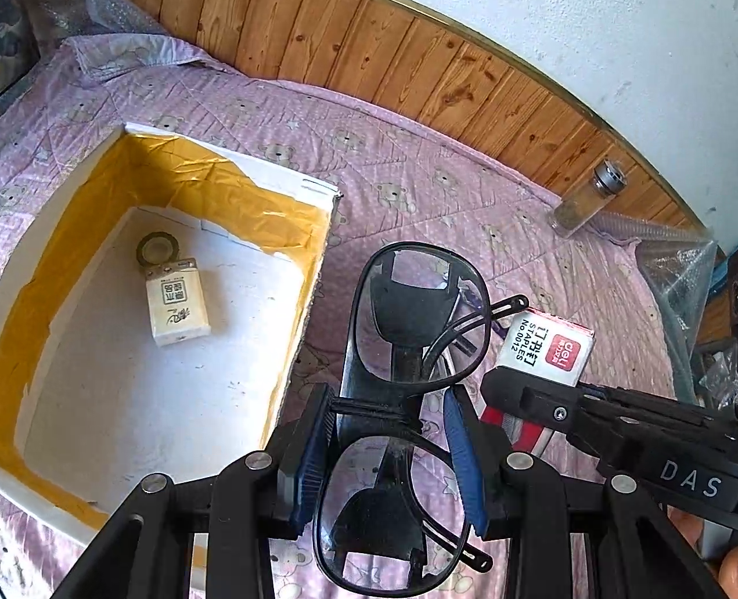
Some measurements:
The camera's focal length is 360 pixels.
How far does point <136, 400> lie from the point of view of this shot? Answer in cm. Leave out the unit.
25.7
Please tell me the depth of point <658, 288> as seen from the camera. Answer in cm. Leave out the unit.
77.1
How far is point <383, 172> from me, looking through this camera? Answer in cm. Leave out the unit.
52.7
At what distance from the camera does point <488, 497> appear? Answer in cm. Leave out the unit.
6.7
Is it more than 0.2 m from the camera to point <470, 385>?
Yes.
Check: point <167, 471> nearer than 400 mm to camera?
Yes.
